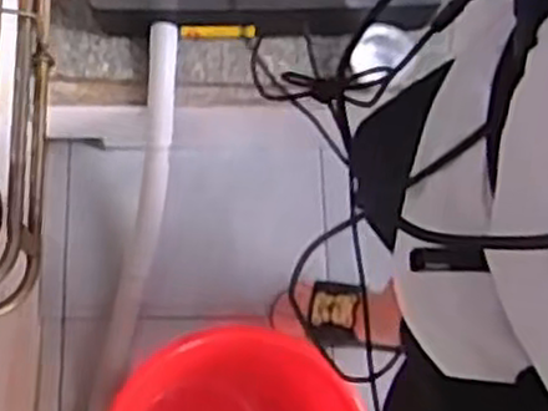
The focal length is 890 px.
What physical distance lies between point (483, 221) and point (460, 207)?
0.067ft

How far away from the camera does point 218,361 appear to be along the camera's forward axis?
1.04 m

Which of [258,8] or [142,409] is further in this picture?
[258,8]

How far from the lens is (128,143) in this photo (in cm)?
136.3

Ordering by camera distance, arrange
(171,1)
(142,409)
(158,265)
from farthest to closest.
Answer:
(158,265) → (171,1) → (142,409)

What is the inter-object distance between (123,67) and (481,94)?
820 mm

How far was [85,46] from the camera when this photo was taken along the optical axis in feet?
4.09

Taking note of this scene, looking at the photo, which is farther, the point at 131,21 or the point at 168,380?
the point at 131,21

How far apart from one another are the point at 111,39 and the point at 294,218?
0.37 meters

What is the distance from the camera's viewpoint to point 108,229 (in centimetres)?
131.1

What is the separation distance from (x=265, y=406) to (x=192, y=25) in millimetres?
531

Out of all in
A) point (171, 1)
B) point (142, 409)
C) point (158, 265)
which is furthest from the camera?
point (158, 265)

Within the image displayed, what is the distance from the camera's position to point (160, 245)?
1.31 metres

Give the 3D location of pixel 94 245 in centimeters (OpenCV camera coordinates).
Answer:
(-26.7, 6.0, 130.1)

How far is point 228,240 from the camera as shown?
1.32 meters

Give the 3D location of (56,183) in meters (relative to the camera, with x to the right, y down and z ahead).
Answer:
(-0.327, -0.033, 1.315)

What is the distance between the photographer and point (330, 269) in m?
1.30

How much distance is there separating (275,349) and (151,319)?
31.6 centimetres

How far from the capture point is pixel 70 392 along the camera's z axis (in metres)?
1.25

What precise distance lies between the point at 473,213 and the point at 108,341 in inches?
35.34

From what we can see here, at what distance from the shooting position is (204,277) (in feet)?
4.34

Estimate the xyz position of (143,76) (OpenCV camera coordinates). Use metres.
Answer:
(-0.185, -0.184, 1.251)

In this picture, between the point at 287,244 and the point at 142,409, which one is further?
the point at 287,244
